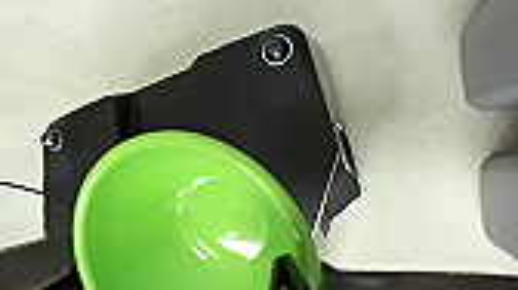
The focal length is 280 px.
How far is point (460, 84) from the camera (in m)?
0.636
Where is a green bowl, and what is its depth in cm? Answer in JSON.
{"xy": [192, 217], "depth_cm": 16.8}
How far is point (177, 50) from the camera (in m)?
0.866
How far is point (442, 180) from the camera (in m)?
0.649
